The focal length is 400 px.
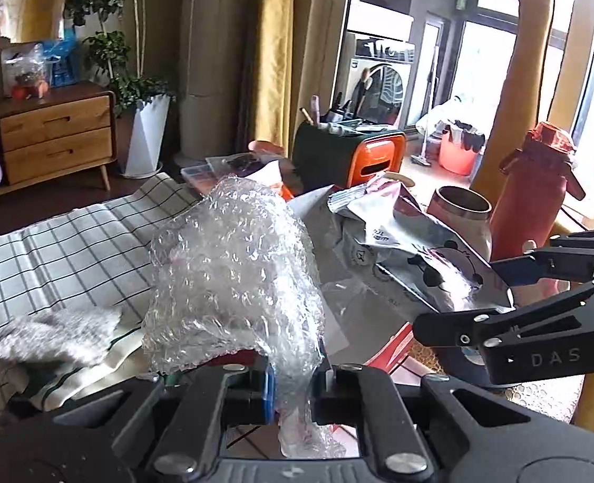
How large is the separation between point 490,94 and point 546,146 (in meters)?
2.503

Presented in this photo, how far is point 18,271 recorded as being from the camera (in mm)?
445

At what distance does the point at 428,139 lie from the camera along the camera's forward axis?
2619 mm

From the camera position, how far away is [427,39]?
90.73 inches

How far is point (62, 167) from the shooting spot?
141.1 cm

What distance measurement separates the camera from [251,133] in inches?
67.86

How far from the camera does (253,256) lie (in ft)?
0.455

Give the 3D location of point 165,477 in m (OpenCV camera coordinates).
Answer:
(-0.020, 0.036, 0.050)

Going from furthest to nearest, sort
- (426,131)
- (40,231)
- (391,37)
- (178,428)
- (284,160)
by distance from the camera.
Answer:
(426,131) → (391,37) → (284,160) → (40,231) → (178,428)

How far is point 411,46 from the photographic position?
210.8 centimetres

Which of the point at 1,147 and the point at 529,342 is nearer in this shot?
the point at 529,342

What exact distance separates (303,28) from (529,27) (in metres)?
1.014

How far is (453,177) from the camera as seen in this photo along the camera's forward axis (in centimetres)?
247.7

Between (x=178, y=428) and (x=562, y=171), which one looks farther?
(x=562, y=171)

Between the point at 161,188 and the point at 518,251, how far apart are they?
588mm

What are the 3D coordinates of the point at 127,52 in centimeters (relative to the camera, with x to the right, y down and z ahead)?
(-74.7, -84.4, 149.1)

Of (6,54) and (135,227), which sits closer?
(135,227)

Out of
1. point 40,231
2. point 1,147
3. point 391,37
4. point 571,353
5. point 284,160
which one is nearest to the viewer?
point 571,353

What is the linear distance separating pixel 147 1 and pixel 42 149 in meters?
0.802

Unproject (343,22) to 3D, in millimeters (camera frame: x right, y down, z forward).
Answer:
(207, -956, 1530)

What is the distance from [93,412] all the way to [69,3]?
177.5 centimetres

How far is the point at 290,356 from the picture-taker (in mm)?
117

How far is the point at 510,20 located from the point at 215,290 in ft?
9.665
